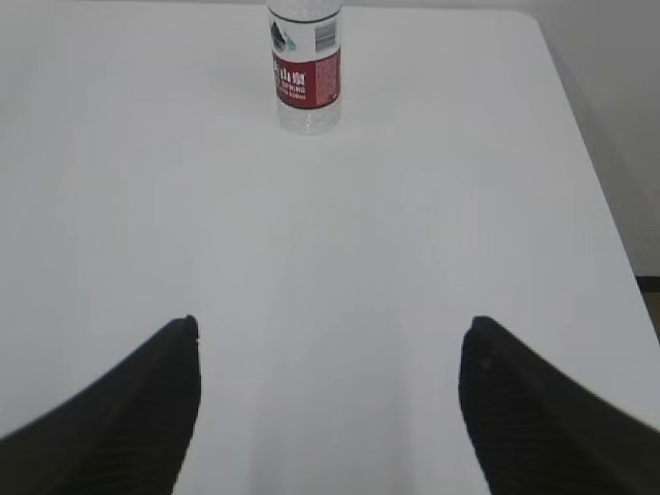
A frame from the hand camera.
Checking the spot at pixel 586,303 against the spot at pixel 312,460, the one with less depth is the spot at pixel 312,460.
The spot at pixel 516,349 appears at a camera distance of 0.10 metres.
Relative to the camera, the spot at pixel 251,81 sits at a depth of 0.54 metres.
From the lens, the spot at pixel 286,230 is about 0.42 metres away.
Comparing how far the spot at pixel 582,440 and the spot at pixel 354,33 are from the camera, the nearer is the spot at pixel 582,440.
Going straight from the spot at pixel 312,460 to the spot at pixel 286,230 covers 0.18 metres.
